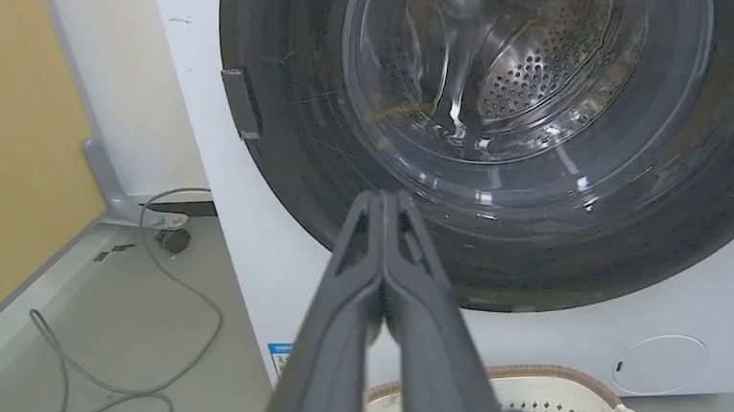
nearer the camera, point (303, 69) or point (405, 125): point (303, 69)
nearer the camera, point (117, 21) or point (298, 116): point (298, 116)
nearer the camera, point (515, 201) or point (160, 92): point (515, 201)
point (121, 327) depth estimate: 90.6 cm
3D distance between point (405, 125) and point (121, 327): 73.0 cm
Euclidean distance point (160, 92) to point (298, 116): 73.5 cm
